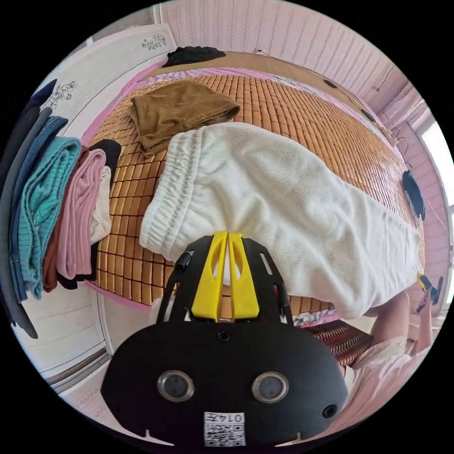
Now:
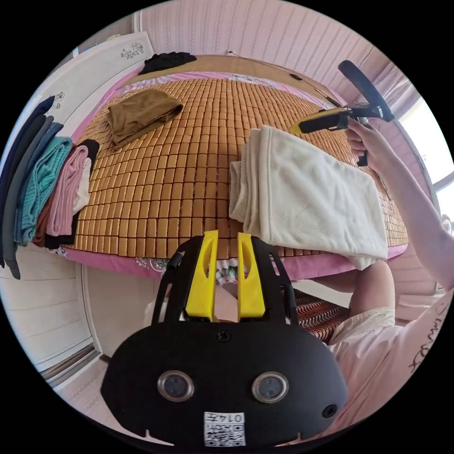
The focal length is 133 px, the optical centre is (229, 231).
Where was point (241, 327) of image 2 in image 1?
on the gripper
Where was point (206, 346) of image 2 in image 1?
on the gripper
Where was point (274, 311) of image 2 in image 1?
on the gripper
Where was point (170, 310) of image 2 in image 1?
on the gripper
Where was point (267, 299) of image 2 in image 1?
on the gripper
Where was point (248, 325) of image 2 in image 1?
on the gripper
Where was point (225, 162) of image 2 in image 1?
hidden
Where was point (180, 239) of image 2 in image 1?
hidden
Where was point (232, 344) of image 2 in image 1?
on the gripper
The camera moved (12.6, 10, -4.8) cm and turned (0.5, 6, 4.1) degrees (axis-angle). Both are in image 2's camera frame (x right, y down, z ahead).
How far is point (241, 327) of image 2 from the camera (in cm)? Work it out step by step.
Same point in image 1: it moves with the camera, so can't triangulate
Estimated depth: about 4.9 cm
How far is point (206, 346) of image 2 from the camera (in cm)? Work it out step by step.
Same point in image 1: it moves with the camera, so can't triangulate
Estimated depth: about 4.1 cm
